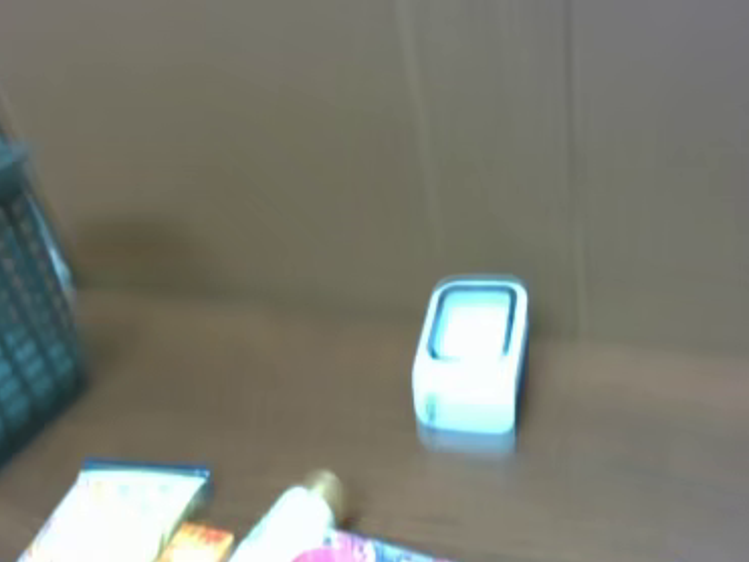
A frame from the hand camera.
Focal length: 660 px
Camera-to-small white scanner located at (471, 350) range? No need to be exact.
around 567 millimeters
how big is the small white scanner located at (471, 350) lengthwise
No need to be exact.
around 148 millimeters
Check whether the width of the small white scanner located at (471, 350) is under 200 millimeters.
yes
